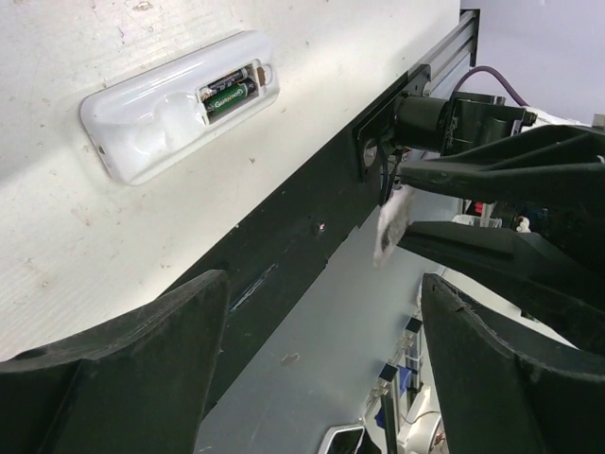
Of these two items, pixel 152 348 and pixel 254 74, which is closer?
pixel 152 348

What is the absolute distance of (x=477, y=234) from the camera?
0.180 m

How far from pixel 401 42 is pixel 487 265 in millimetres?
378

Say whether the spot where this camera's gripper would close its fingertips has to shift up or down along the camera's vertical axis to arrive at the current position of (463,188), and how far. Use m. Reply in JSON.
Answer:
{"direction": "up", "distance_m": 0.034}

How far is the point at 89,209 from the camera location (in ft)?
0.742

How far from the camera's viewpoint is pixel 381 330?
687mm

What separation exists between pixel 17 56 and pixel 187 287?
0.138m

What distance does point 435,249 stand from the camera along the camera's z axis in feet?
0.580

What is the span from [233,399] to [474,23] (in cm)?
66.0

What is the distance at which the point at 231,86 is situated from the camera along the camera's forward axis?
0.258 m

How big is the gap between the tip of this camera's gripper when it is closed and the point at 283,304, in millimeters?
263

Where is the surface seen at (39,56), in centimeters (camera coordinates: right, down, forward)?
(-11.5, -7.5, 19.0)

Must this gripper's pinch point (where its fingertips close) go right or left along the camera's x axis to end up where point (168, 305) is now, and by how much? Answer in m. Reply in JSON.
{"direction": "left", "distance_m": 0.042}

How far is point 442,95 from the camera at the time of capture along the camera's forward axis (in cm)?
61.9

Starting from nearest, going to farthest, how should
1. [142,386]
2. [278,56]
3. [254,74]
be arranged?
[142,386] < [254,74] < [278,56]

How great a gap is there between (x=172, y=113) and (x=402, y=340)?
71.5 cm

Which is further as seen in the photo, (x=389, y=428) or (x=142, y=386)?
(x=389, y=428)

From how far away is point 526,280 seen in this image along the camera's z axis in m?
0.152

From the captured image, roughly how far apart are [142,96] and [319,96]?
0.616ft

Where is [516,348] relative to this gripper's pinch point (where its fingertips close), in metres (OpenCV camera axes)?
(0.033, 0.005, -0.074)

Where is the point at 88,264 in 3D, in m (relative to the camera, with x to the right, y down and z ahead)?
(-0.117, 0.021, 0.235)

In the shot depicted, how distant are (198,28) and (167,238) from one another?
0.427ft

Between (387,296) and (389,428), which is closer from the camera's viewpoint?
(387,296)

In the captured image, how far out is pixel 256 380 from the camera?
40.3 centimetres

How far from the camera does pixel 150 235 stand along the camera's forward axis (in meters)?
0.262

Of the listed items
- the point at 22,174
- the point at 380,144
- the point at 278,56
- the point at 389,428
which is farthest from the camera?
the point at 389,428

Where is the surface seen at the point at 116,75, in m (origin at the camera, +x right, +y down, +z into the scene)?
(-0.095, -0.078, 0.219)
